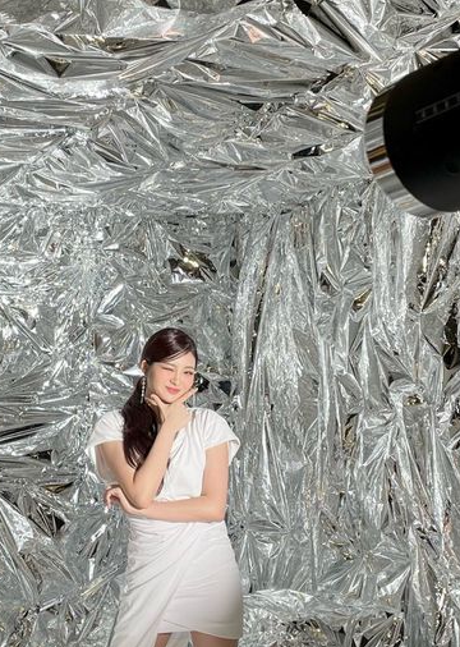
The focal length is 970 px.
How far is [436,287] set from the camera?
94.6 inches

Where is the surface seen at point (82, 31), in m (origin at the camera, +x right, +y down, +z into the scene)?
(-0.27, -0.53, 1.75)

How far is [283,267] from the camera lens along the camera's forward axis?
3.04 metres

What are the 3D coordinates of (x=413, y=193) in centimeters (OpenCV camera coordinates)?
(15, -11, 83)

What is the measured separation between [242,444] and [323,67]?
1455 mm

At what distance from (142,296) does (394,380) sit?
1022mm

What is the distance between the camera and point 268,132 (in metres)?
2.39

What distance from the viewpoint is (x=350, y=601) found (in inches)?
105

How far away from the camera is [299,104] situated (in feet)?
7.32

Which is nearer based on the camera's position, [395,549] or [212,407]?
[395,549]

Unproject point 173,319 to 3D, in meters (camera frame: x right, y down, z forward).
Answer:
(-0.19, -0.01, 3.25)

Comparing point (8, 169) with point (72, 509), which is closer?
point (8, 169)

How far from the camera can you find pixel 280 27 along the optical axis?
1.85 m

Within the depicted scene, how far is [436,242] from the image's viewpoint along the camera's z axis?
240cm

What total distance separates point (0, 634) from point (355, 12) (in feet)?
7.04

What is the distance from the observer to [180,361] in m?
2.54

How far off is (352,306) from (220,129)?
66 cm

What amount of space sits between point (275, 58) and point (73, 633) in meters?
1.97

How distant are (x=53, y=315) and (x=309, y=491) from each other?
101 cm

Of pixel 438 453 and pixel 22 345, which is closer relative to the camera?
pixel 438 453

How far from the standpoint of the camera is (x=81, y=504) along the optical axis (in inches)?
123
